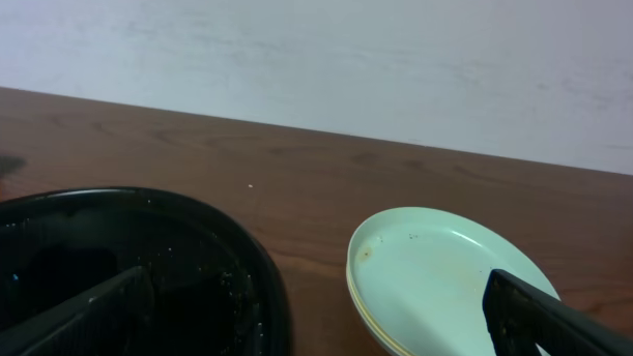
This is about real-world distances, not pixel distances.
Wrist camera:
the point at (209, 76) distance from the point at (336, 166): 28.2 cm
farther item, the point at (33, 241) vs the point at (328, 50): the point at (328, 50)
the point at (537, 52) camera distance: 50.7 cm
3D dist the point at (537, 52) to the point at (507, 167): 18.3 cm
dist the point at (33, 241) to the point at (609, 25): 76.5 cm
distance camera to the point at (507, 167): 56.7 cm
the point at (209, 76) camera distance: 58.6 cm
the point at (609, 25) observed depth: 48.1 cm
